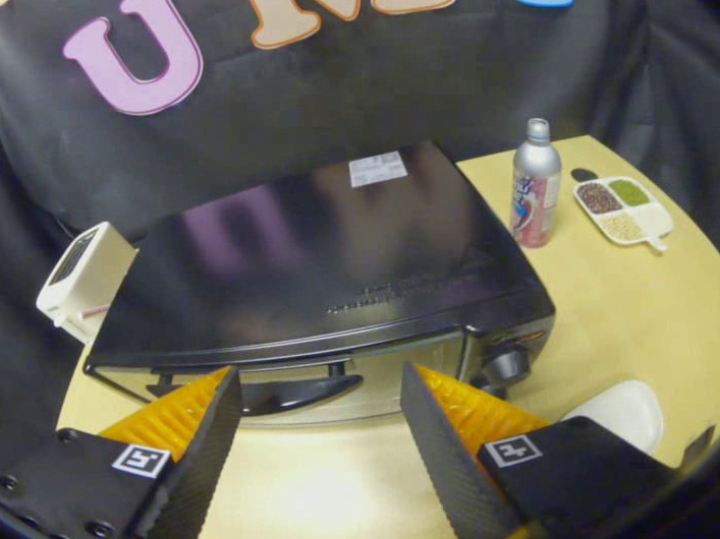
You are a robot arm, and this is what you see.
Q1. Under 21 in from the camera, the silver drink bottle at (x=536, y=186)? Yes or no?
A1. Yes

Q2. What's the depth to the dark door handle at (x=298, y=394)?
A2. Looks like 7.4 in.

Q3. For this image, is the black toaster oven at (x=323, y=264) less than 20 in away from the camera? Yes or no?
A3. Yes

Q4. camera to the point at (x=417, y=373) distance pls
A4. I'd estimate 5.1 in.

